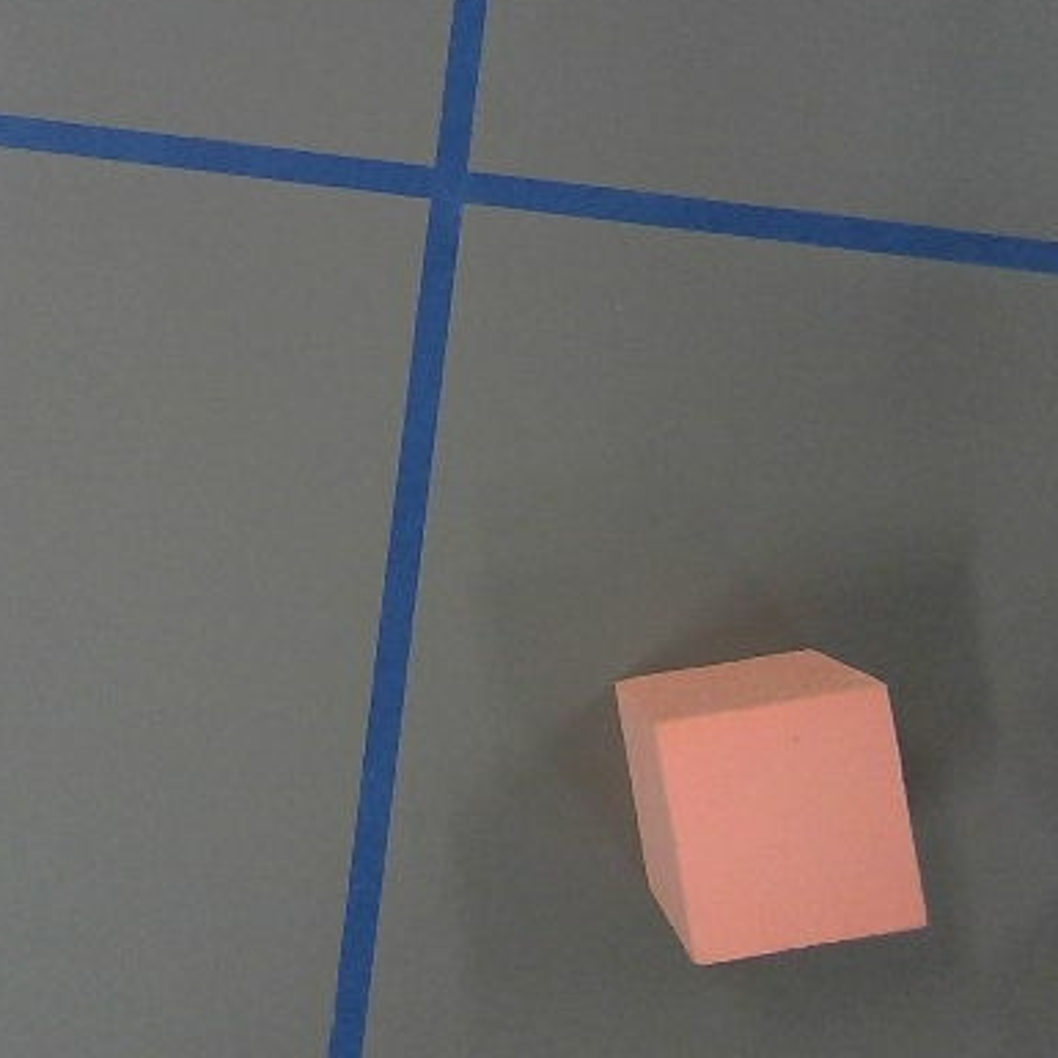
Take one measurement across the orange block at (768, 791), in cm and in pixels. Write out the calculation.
True size ~ 7.7 cm
Opposite edges: (746, 660), (795, 950)
Size in the image = sqrt((795 - 746)**2 + (950 - 660)**2) = 294 px
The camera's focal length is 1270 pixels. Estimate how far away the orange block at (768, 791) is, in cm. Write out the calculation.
Depth = focal length * true size / size in the image = 1270 * 7.7 / 294 = 33.3 cm
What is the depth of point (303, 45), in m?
0.385
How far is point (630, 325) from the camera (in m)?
0.383
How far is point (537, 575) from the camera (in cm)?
38.1
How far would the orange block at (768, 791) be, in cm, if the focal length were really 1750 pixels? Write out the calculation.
Depth = focal length * true size / size in the image = 1750 * 7.7 / 294 = 45.8 cm
